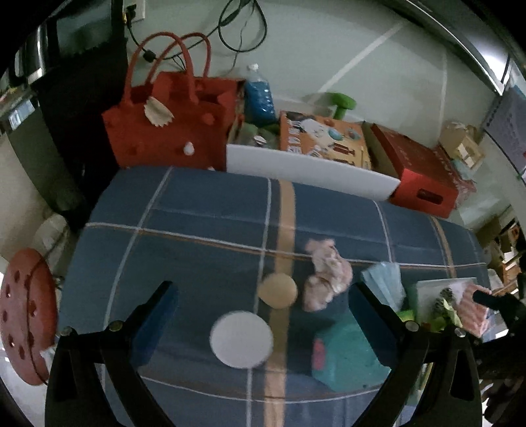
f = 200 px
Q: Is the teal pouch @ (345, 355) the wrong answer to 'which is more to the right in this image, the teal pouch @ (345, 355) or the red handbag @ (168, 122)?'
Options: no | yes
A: no
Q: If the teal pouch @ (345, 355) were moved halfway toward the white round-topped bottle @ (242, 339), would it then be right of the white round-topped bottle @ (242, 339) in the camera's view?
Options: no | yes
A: yes
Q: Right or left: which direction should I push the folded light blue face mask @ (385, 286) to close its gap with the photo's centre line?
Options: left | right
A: left
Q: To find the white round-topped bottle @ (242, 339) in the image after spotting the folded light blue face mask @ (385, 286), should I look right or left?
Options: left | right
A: left
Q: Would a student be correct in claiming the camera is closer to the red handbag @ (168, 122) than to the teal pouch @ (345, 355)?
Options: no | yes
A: no
